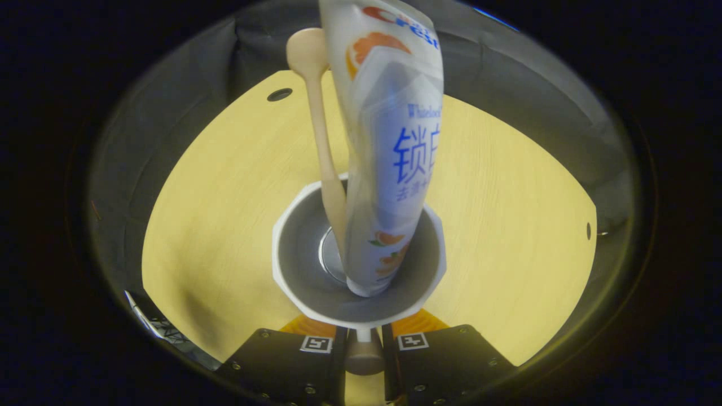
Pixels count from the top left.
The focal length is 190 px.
Range to the point at (227, 176)? [inches] -> 8.0 in
Ranking the point at (485, 290) and the point at (489, 169) by distance from the camera, which comes out farther? -> the point at (489, 169)
Depth estimate for the point at (417, 319), please. [inches] -> 3.1 in
Tell me the distance from the viewpoint to the point at (444, 152). [inches] -> 8.8 in
From this vantage point, how far off is the point at (477, 257)? [inches] -> 7.0 in
Estimate the camera's range to the point at (516, 238). [inches] -> 7.2 in
Estimate how far the point at (444, 152) lies from the point at (227, 176) in the physical scene. [inches] -> 12.2 in
